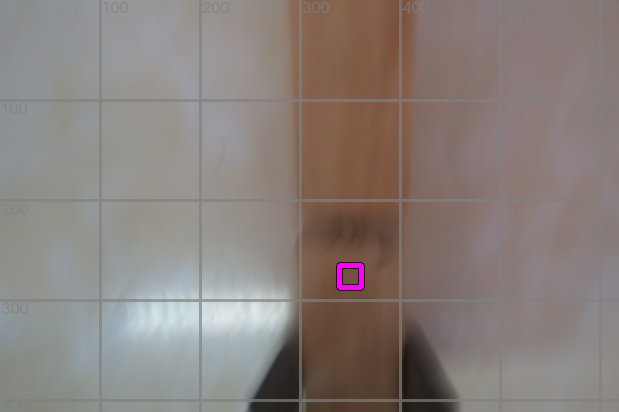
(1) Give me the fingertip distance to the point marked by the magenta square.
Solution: 0.034 m
